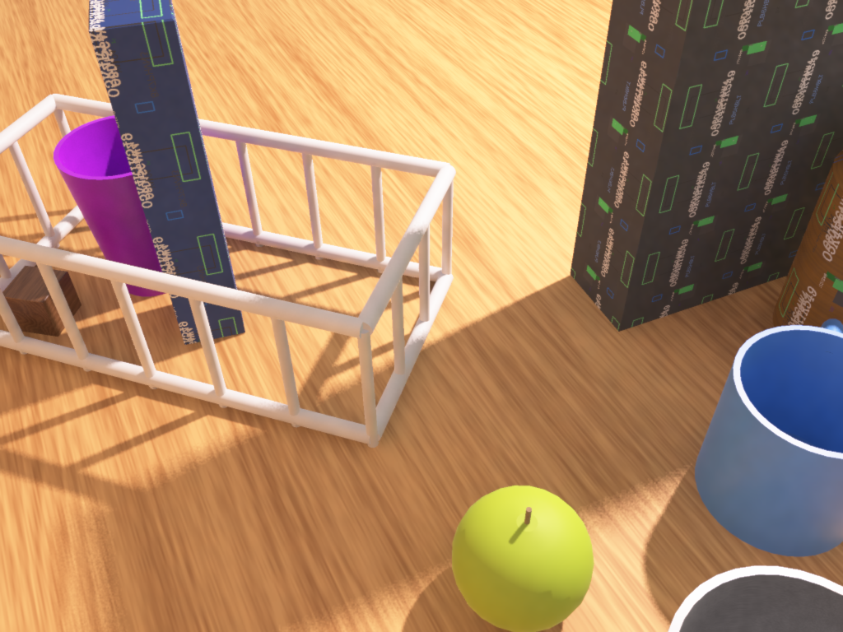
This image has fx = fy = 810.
(1) How far is the box at (165, 149) from where the picture was taken? Use mm.
Solution: 420 mm.
(2) How far does the camera sit from the cube at (39, 302)? Use mm.
Solution: 501 mm.
(3) camera to the mug at (766, 463) distance pls
Use mm.
Solution: 373 mm.
(4) Is it pixel (570, 621) or pixel (204, 387) that's closer to the camera?
Solution: Pixel (570, 621).
(5) How far does the cube at (39, 302) sit from the mug at (766, 463)? Use mm.
Solution: 420 mm.
(6) Estimate the camera's range to pixel (689, 231). Use mm.
Solution: 480 mm.
(7) Is pixel (410, 58) farther from the camera than pixel (181, 324), or is it the other way around?
Solution: Pixel (410, 58).
(8) Estimate the camera's range to pixel (745, 564). Use mm.
Solution: 403 mm.
